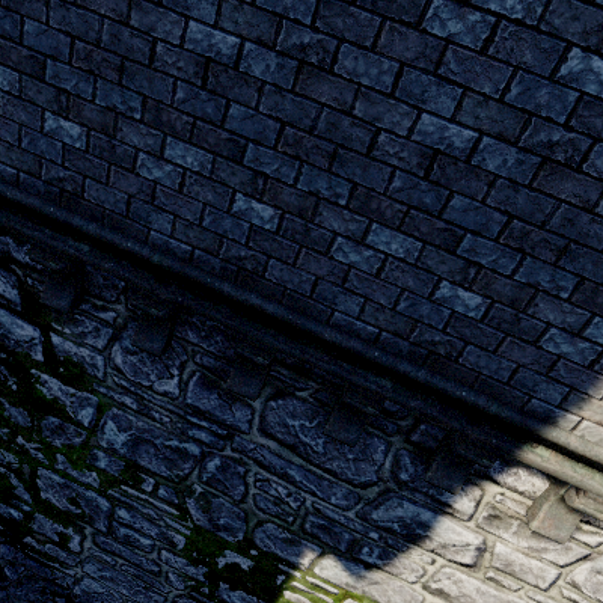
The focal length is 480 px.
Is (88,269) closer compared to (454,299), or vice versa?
(454,299)

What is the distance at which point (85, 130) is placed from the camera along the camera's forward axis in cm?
334

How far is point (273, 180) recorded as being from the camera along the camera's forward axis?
10.3 feet

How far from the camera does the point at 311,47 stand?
2.67 metres

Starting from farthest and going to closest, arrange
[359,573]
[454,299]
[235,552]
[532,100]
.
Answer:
[235,552], [359,573], [454,299], [532,100]

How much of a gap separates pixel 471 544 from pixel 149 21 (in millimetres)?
5374

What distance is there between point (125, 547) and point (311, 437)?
12.2ft

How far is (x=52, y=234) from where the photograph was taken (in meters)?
4.02

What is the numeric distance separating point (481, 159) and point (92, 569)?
25.5 ft

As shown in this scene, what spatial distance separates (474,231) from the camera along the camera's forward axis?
2.95 m

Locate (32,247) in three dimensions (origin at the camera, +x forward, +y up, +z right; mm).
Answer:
(4227, 485, -2342)

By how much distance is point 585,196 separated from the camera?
2671 mm

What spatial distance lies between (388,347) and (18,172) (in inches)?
122

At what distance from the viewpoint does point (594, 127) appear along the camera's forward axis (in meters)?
2.49

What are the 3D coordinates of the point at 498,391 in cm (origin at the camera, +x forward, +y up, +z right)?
(347, -62, 140)

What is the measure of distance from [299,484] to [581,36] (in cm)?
466

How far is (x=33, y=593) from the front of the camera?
8072mm

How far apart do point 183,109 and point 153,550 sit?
5950 millimetres

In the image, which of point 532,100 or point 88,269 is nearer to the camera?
point 532,100

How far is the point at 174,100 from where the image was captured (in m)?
3.05

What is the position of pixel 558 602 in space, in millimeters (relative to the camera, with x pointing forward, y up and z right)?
(5095, -2985, 2586)

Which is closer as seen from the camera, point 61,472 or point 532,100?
point 532,100

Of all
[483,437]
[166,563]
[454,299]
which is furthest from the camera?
[166,563]
